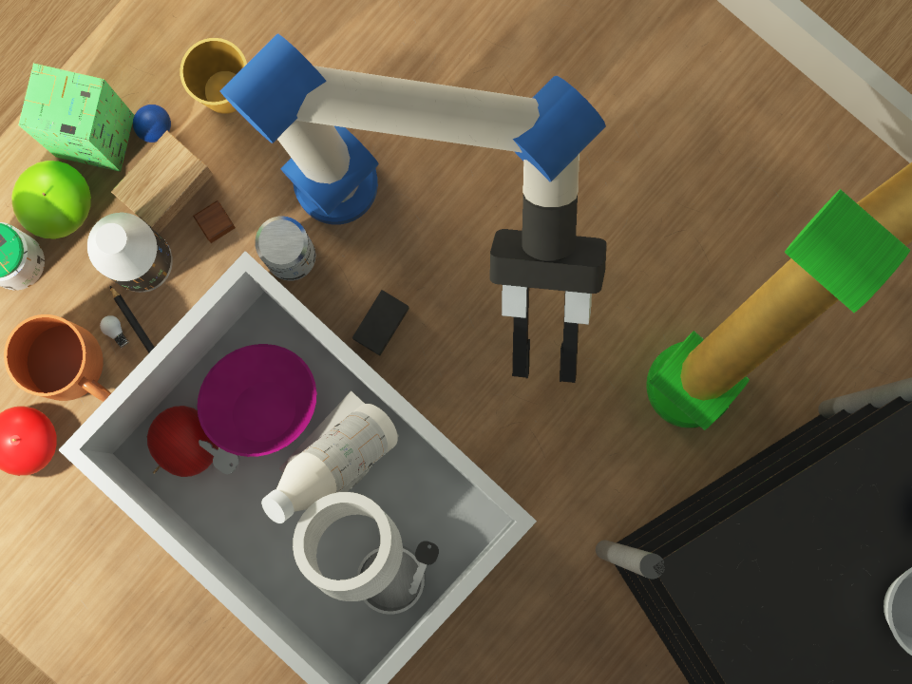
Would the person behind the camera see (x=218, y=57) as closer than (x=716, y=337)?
No

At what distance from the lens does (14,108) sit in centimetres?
322.7

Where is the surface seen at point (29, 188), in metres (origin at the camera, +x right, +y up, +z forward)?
(-0.437, 0.157, 2.367)

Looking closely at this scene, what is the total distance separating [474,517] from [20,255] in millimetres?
539

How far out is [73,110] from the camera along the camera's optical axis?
2.233 meters

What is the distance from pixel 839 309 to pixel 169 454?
0.715m

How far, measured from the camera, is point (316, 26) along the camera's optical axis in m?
2.451

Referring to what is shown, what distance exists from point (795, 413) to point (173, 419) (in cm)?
64.8

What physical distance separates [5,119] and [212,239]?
0.914 metres

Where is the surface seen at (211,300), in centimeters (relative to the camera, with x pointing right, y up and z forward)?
(-23.4, 4.0, 221.1)

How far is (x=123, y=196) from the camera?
2380 millimetres

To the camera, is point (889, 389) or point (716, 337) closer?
point (889, 389)

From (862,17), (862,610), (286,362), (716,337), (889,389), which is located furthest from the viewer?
(862,17)

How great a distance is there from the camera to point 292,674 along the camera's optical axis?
7.890 feet

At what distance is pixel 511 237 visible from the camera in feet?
7.317

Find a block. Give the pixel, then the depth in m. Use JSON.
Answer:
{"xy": [214, 221], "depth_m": 2.406}

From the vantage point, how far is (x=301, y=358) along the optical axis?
235.1 cm

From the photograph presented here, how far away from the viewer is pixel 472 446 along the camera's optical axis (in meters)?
2.421
